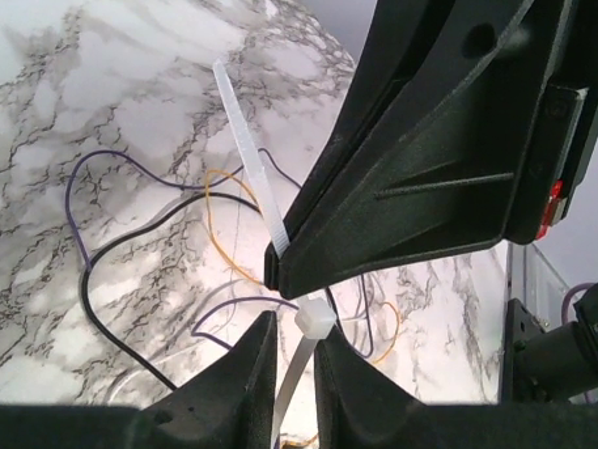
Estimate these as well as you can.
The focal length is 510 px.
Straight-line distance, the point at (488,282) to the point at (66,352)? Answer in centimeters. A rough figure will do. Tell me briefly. About 46 cm apart.
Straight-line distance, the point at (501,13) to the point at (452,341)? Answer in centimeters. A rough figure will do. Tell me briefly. About 35 cm apart.
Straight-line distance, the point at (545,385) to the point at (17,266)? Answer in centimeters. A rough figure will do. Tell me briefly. About 44 cm apart.
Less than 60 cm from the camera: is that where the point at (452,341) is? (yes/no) Yes
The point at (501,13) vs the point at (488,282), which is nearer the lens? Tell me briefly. Should be the point at (501,13).
